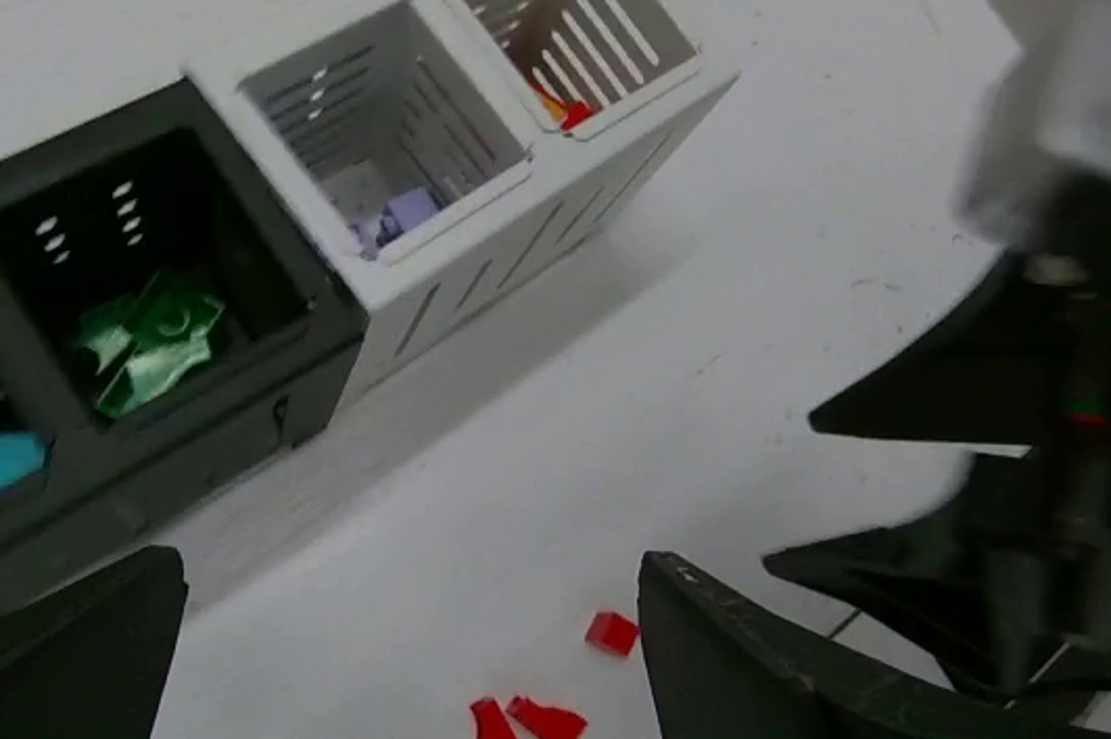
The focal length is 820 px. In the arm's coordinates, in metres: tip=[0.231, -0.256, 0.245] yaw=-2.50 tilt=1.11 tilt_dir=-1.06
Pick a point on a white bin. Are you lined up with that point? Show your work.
White bin: at (370, 97)
Where the gripper would land, going straight down: (292, 617)
Gap right in the picture: about 0.016 m
Gap up in the picture: about 0.210 m
Picture right, in the arm's axes = (cos(yaw), sin(yaw)) = (cos(-2.50), sin(-2.50)) = (-0.801, -0.598)
Picture up, in the arm's axes = (-sin(yaw), cos(yaw)) = (0.598, -0.801)
Move = gap right * picture right + gap up * picture up = 0.016 * (-0.801, -0.598) + 0.210 * (0.598, -0.801) = (0.113, -0.178) m
Goal = tip + move = (0.231, -0.256) + (0.113, -0.178) = (0.344, -0.434) m
Distance to move = sqrt(0.113^2 + (-0.178)^2) = 0.211 m
Lined up (within 0.02 m)? 0.211 >= 0.02, so no
